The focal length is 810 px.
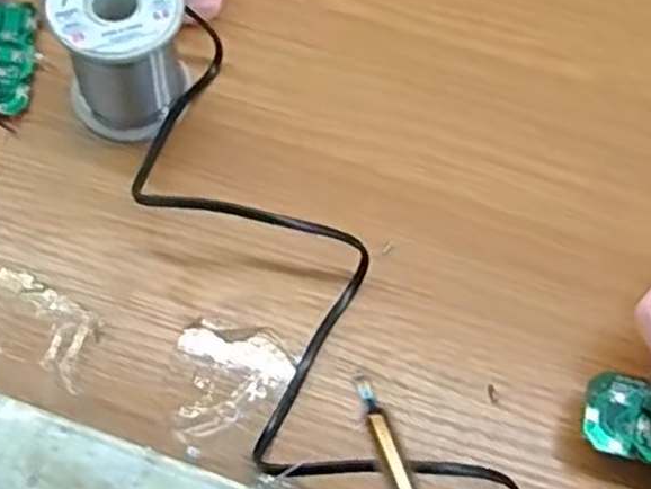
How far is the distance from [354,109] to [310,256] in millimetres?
99

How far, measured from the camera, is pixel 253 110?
0.438 meters

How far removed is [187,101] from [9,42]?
0.345 feet

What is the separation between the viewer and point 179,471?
0.339m

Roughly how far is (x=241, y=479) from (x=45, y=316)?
0.122 meters

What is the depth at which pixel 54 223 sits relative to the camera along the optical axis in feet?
1.311

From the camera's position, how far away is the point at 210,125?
0.424 m

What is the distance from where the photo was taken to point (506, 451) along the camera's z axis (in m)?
0.361

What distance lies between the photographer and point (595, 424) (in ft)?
1.150

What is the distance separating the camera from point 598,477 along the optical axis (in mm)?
354

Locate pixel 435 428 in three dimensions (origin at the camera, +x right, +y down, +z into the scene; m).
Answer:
(0.049, 0.084, 0.362)

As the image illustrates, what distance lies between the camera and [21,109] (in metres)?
0.427

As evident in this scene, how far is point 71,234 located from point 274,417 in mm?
138

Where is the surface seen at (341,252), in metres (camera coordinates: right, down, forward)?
(0.007, 0.005, 0.394)

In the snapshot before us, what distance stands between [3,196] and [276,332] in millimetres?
156

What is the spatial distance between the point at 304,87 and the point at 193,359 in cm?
17.1

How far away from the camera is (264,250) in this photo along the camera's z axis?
393 mm

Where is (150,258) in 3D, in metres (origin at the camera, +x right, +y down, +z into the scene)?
(-0.086, 0.008, 0.391)
